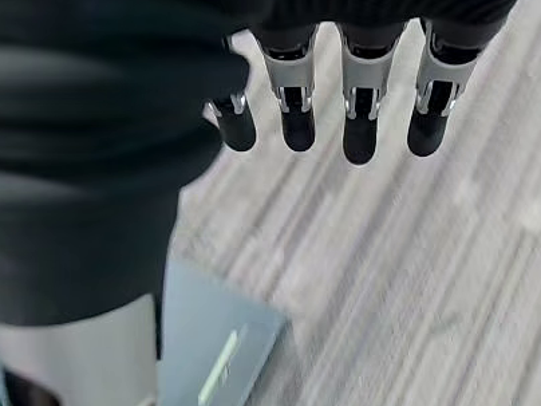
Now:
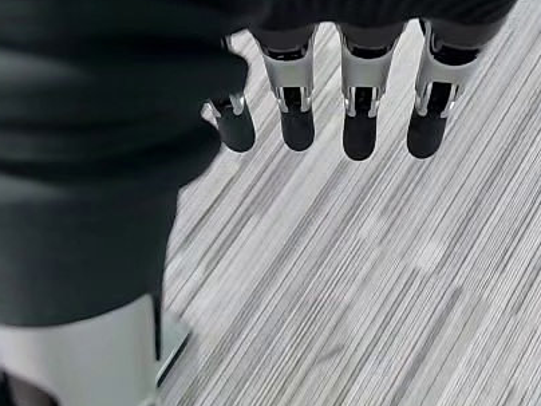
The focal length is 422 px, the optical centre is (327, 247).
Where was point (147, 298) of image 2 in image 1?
on the gripper
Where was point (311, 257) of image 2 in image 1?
[405, 231]
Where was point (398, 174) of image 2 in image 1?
[482, 137]
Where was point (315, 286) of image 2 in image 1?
[415, 258]
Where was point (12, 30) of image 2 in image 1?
on the gripper
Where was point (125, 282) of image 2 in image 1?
on the gripper
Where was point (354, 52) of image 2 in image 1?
on the gripper
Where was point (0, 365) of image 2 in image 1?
on the gripper
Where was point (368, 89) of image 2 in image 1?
on the gripper
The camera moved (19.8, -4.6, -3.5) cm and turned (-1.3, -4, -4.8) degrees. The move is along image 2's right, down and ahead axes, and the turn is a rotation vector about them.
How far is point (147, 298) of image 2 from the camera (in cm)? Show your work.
Same point in image 1: it moves with the camera, so can't triangulate
Depth by eye ≈ 6.7 cm
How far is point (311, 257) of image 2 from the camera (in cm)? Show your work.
Same point in image 1: (405, 231)
Lens distortion: small
Corrected for the turn = (405, 231) rotated by (1.3, 4, 4.8) degrees = (437, 229)
Disparity in x = 437 - 311 = 126 px
Pixels from centre = 437 - 327 = 110 px
Depth = (focal length · move right - pixels from centre · move ahead) / disparity = (422 · 19.8 - 110 · (-3.5)) / 126 = (8355.6 - (-385)) / 126 = 8740.6 / 126 = 69.4 cm
